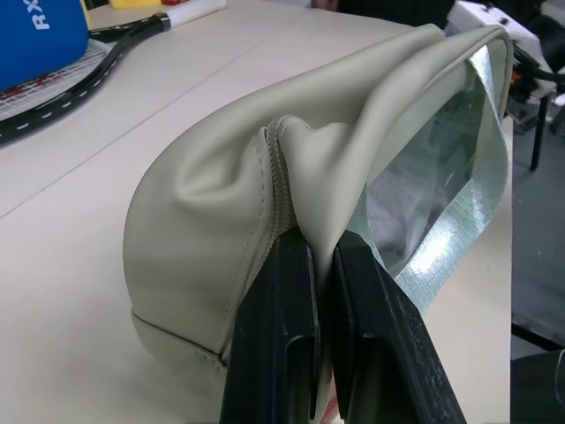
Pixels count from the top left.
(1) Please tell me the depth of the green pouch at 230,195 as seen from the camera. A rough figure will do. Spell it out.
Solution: ten centimetres
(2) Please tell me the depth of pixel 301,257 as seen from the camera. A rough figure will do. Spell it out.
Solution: seven centimetres
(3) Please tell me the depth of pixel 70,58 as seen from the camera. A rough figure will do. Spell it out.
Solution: forty-five centimetres
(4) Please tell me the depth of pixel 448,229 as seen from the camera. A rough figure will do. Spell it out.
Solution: sixteen centimetres
